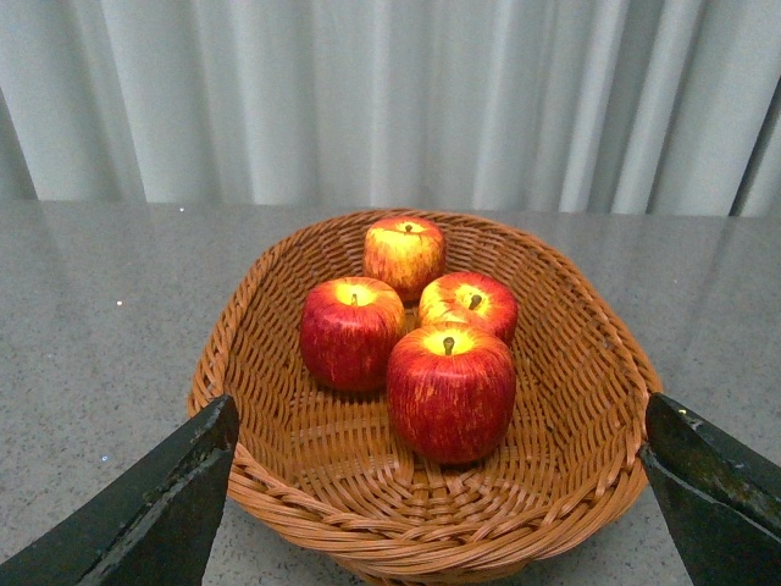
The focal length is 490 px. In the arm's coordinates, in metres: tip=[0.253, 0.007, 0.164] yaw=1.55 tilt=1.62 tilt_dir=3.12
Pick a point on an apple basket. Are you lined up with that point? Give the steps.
Apple basket: pixel (323, 473)
Going straight down, the gripper lands: below the picture
Gap right in the picture ≈ -0.040 m
Gap up in the picture ≈ 0.107 m
Picture right, in the arm's axes = (cos(yaw), sin(yaw)) = (cos(1.55), sin(1.55)) = (0.021, 1.000)
Picture up, in the arm's axes = (-sin(yaw), cos(yaw)) = (-1.000, 0.021)
Move = gap right * picture right + gap up * picture up = -0.040 * (0.021, 1.000) + 0.107 * (-1.000, 0.021) = (-0.108, -0.038) m
Goal = tip + move = (0.253, 0.007) + (-0.108, -0.038) = (0.145, -0.031) m
Length of the move = sqrt((-0.108)^2 + (-0.038)^2) = 0.114 m
Lined up (within 0.02 m)? 0.114 >= 0.02, so no
